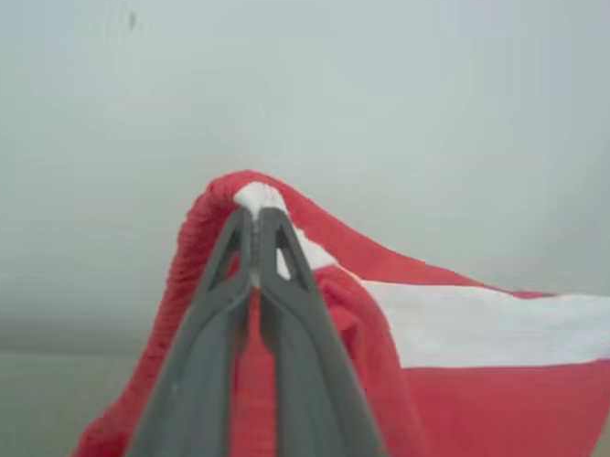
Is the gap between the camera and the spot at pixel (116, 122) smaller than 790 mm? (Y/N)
Y
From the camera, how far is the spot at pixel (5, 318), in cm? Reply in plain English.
The spot at pixel (5, 318) has a depth from the camera of 42.7 cm.
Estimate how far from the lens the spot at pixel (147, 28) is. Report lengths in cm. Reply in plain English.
In camera coordinates, the spot at pixel (147, 28) has a depth of 32.3 cm.
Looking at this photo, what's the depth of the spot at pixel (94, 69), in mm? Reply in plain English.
The camera sees the spot at pixel (94, 69) at a depth of 324 mm.
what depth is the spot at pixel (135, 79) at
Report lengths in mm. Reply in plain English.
Looking through the camera, the spot at pixel (135, 79) is about 343 mm away.
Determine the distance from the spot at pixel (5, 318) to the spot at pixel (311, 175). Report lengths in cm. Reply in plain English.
distance from the spot at pixel (5, 318) to the spot at pixel (311, 175) is roughly 35.4 cm
